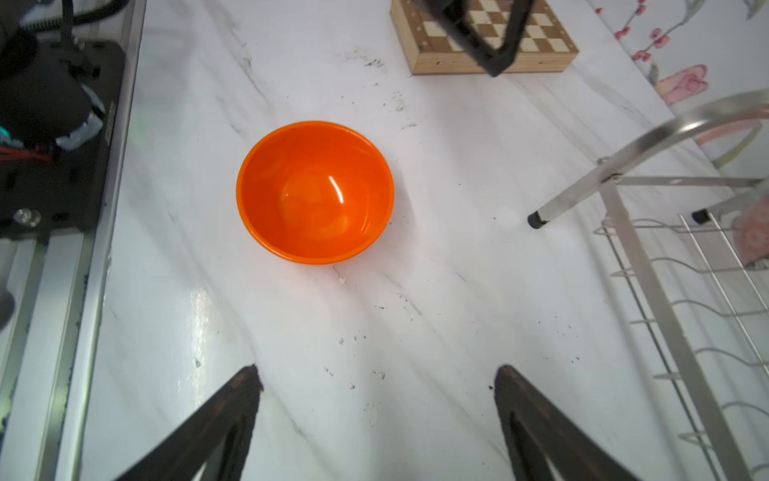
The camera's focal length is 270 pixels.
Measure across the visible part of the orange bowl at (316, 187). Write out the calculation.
Actual span: about 11.1 cm
Opposite edges: (238, 176), (392, 209)
Span in the image = sqrt((392 - 238)^2 + (209 - 176)^2) = 157 px
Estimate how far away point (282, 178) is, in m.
0.222
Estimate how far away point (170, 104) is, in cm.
26.6
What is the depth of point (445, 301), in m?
0.235
